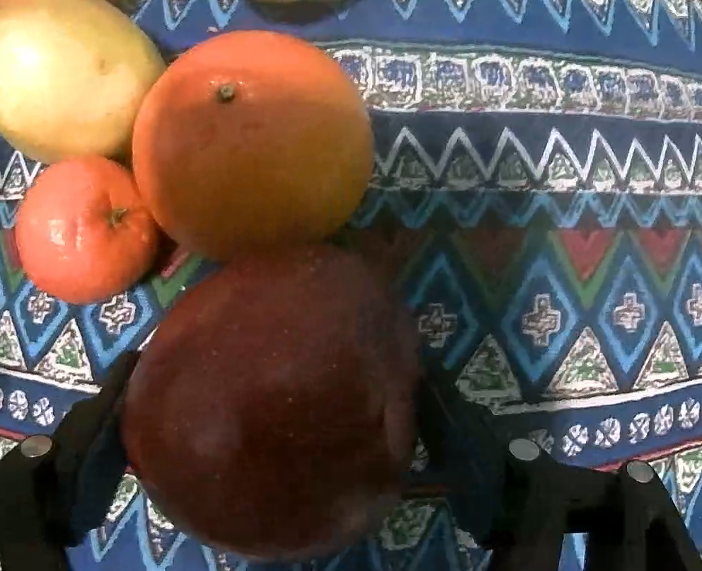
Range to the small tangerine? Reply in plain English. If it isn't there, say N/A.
Somewhere near 10.1 centimeters.
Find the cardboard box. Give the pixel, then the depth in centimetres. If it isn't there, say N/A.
N/A
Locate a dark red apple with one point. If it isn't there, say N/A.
(269, 409)
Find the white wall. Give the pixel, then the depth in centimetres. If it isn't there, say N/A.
N/A
